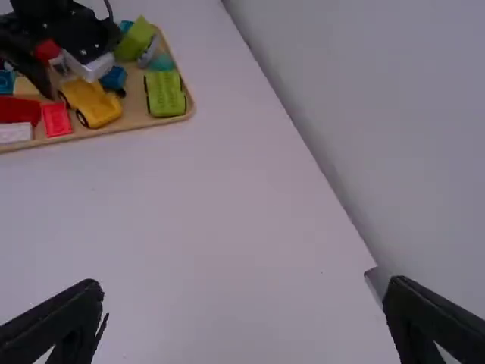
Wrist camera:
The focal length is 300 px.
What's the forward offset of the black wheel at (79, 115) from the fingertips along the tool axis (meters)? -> 0.366 meters.
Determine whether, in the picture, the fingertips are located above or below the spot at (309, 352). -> Above.
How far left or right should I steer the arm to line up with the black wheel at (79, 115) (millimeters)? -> 244 millimeters to the left.
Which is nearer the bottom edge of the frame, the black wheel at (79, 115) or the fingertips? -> The fingertips.
